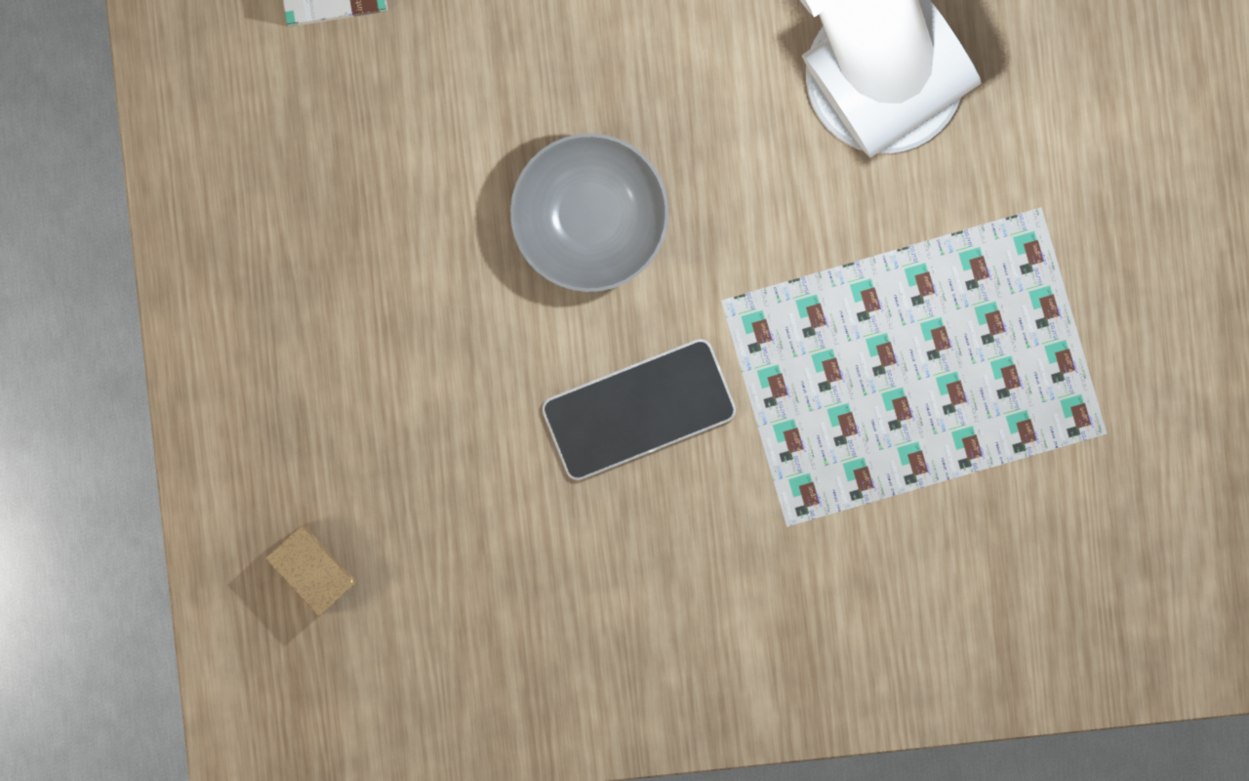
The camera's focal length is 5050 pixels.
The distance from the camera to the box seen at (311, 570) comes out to 15 feet.
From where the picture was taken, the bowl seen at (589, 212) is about 15 feet away.
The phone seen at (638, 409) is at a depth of 15 feet.
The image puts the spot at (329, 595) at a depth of 15 feet.
